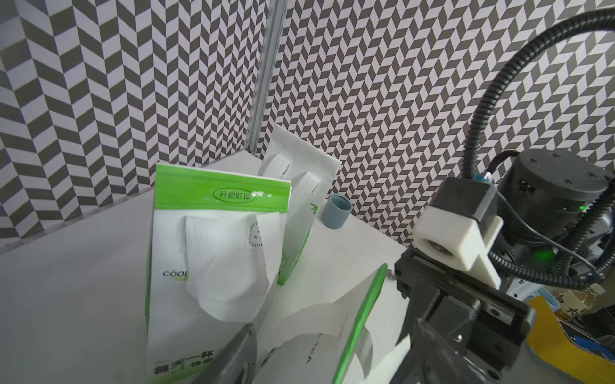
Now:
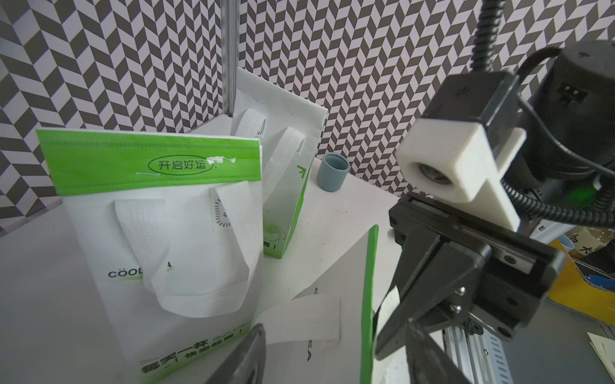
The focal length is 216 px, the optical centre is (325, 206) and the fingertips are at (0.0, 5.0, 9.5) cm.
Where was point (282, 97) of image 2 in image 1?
[306, 149]
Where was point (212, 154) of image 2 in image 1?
[256, 190]
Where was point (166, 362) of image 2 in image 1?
[174, 367]
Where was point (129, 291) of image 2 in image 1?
[173, 289]
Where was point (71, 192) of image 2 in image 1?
[161, 207]
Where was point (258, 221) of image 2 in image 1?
[279, 245]
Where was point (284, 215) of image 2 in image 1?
[293, 245]
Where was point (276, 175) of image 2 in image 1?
[292, 209]
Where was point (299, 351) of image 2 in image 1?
[301, 355]
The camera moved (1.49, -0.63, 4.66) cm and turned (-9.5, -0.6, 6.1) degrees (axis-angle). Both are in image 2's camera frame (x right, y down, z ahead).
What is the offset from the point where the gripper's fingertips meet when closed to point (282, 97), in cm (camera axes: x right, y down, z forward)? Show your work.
Same point in image 1: (306, 149)
Lens distortion: small
Corrected for the turn = (306, 149) rotated by (9.5, 0.6, -6.1) degrees = (299, 111)
Disparity in x = 299 − 282 = 17 px
Pixels from centre = 299 − 325 = -26 px
Depth = (focal length × move right − pixels from centre × move ahead) / disparity = (216 × 1.49 − (-26) × 4.66) / 17 = (321.84 − (-121.16)) / 17 = 443 / 17 = 26.1 cm
Right of the camera ≈ -5.3 cm
Down from the camera ≈ -12.4 cm
From the fingertips = (right, down, depth) − fingertips = (-5.3, -12.4, 26.1) − (0.0, 5.0, 9.5) = (-5.3, -17.4, 16.6) cm
Would the fingertips close on that exact spot? no
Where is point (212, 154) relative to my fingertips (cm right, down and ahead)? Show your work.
Same point in image 1: (256, 190)
Lens distortion: small
Corrected for the turn = (256, 190) rotated by (9.5, 0.6, -6.1) degrees = (254, 161)
Disparity in x = 254 − 212 = 42 px
Pixels from centre = 254 − 325 = -71 px
Depth = (focal length × move right − pixels from centre × move ahead) / disparity = (216 × 1.49 − (-71) × 4.66) / 42 = (321.84 − (-330.86)) / 42 = 652.7 / 42 = 15.5 cm
Right of the camera ≈ -8.2 cm
Down from the camera ≈ -3.5 cm
From the fingertips = (right, down, depth) − fingertips = (-8.2, -3.5, 15.5) − (0.0, 5.0, 9.5) = (-8.2, -8.5, 6.0) cm
Would the fingertips close on that exact spot? no
